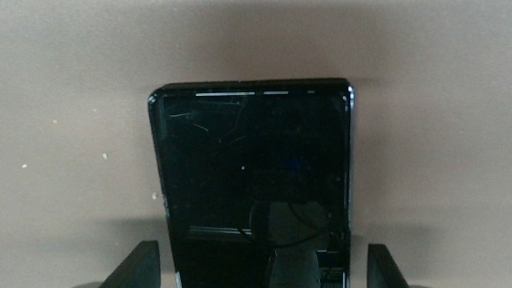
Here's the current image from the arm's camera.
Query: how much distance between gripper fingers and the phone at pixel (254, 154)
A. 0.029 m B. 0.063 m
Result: B
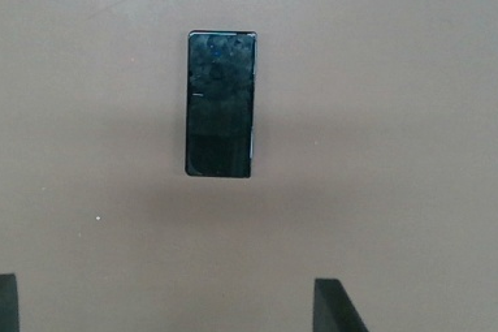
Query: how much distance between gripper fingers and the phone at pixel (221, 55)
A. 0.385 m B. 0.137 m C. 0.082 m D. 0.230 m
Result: A
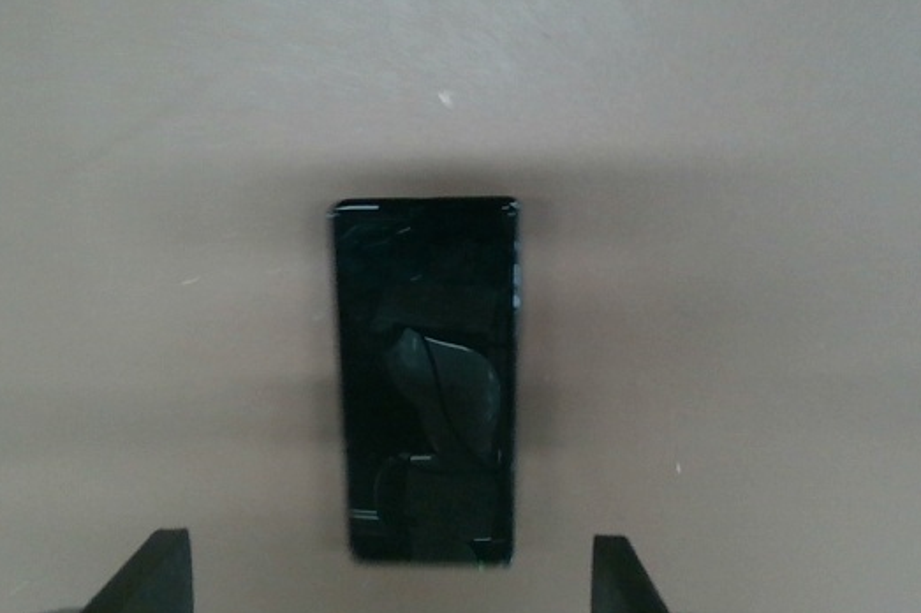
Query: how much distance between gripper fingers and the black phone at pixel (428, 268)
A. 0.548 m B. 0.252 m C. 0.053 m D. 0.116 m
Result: D
